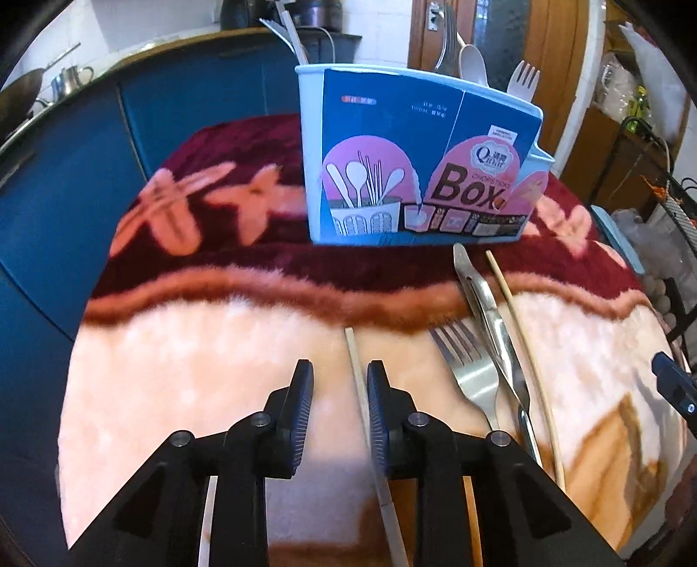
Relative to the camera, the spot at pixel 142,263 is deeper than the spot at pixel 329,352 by 4.0 cm.
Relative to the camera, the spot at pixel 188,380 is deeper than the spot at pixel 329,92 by 2.3 cm.
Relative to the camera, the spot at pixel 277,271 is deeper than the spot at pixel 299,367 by 4.8 cm.
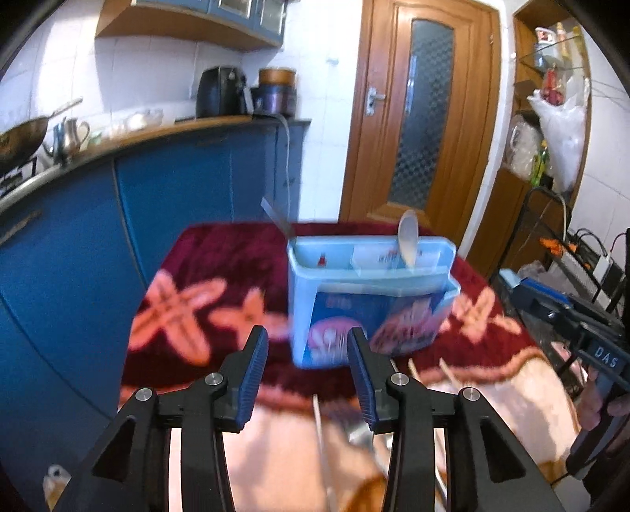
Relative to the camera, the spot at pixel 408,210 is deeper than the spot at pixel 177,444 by 129.5 cm.
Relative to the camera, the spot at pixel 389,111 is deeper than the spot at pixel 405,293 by 96.3 cm.
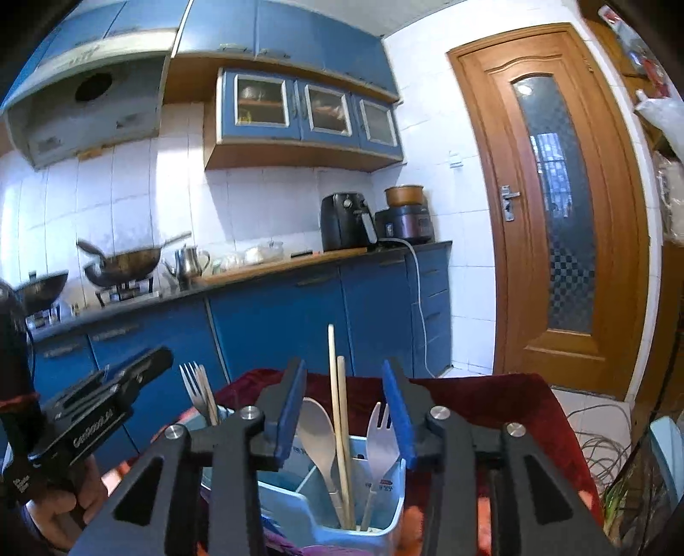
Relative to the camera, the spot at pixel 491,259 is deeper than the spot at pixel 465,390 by 84.5 cm.
